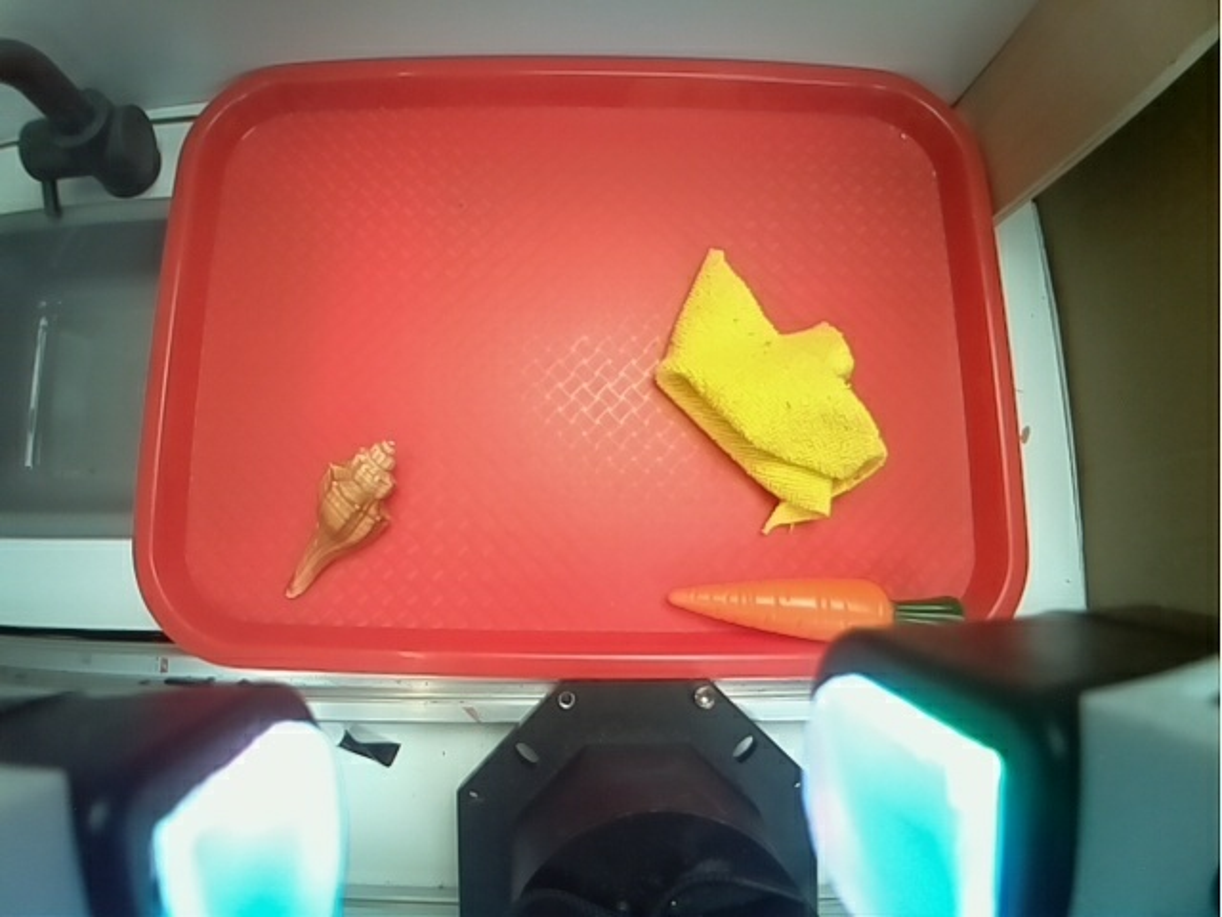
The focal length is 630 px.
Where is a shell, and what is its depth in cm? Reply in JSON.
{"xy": [346, 514], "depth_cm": 28.2}
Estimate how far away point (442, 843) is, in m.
0.290
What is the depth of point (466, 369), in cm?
31.5
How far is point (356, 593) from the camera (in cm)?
30.1
